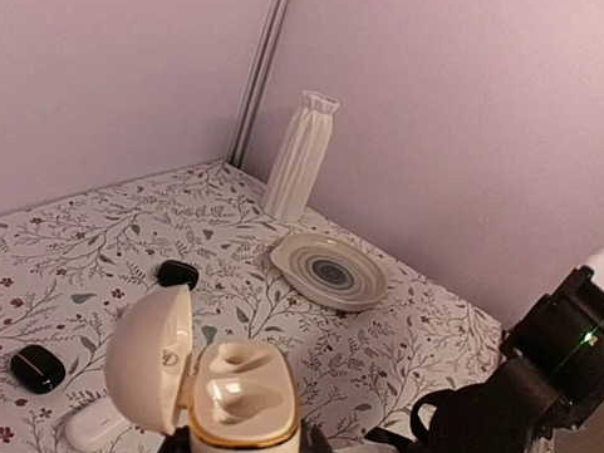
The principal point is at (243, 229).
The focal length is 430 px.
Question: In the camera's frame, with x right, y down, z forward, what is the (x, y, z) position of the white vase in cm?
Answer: (10.6, -14.3, 72.9)

